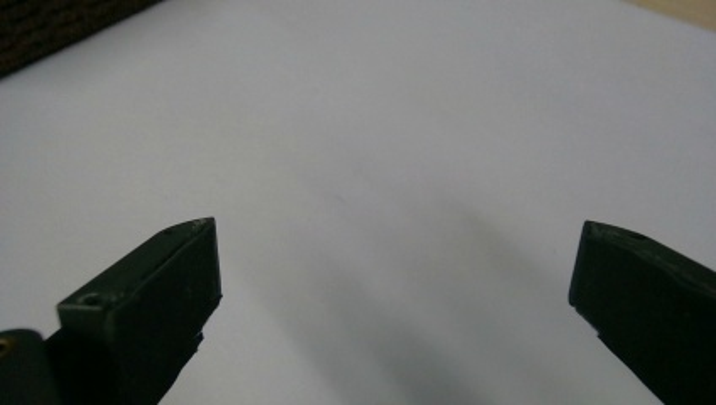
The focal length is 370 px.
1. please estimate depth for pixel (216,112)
250 mm, roughly.
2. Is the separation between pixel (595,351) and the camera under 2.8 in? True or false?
false
